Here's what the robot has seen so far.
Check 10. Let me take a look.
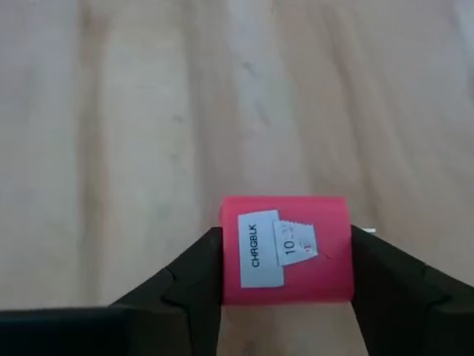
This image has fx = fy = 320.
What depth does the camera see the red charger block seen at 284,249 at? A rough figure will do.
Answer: Approximately 9 centimetres.
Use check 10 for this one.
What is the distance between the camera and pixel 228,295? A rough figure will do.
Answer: Somewhere near 9 centimetres.
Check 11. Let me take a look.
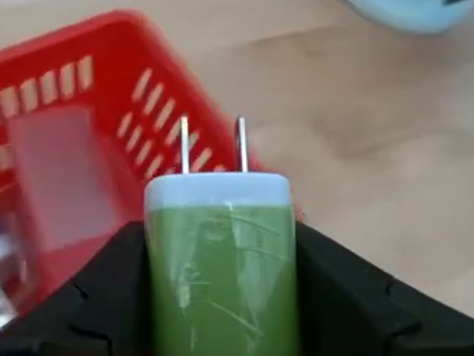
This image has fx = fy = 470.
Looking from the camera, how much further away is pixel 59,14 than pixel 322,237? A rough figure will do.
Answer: My estimate is 11 centimetres.
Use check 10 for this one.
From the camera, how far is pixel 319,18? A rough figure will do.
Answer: The camera is 16 centimetres from pixel 319,18.
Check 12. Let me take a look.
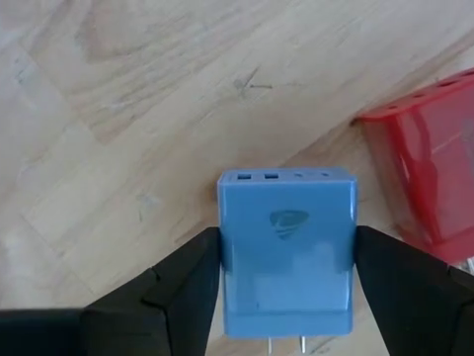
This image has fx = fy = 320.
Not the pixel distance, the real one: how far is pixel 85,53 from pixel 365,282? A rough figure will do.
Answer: ~12 centimetres
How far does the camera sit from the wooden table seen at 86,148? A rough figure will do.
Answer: Maybe 13 centimetres.
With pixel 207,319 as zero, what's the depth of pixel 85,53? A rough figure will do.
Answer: Roughly 3 centimetres farther from the camera.
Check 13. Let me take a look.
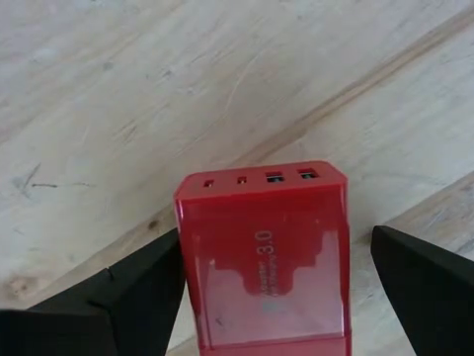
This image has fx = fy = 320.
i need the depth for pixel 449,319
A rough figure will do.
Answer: 7 centimetres from the camera.
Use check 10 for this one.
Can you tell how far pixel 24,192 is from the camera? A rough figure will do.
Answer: Roughly 13 centimetres from the viewpoint.
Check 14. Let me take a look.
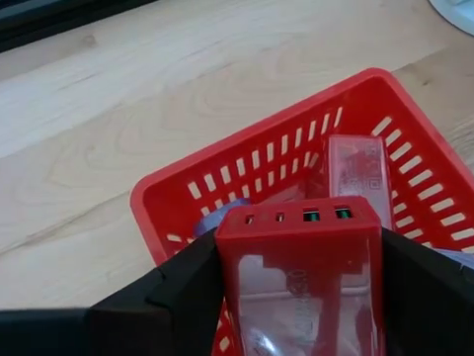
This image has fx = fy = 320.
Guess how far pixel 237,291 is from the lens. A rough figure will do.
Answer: Estimated at 8 centimetres.
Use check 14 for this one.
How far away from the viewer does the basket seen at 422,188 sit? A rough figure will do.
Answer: Estimated at 13 centimetres.
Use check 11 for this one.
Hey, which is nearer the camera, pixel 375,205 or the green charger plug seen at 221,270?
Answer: Should be the green charger plug seen at 221,270.
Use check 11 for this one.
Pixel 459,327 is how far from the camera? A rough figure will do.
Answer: Pixel 459,327 sits about 7 centimetres away.
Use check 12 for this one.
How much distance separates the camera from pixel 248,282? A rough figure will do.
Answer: Its depth is about 10 centimetres.
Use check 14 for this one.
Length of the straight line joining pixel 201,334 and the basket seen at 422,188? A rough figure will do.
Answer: Just about 10 centimetres.
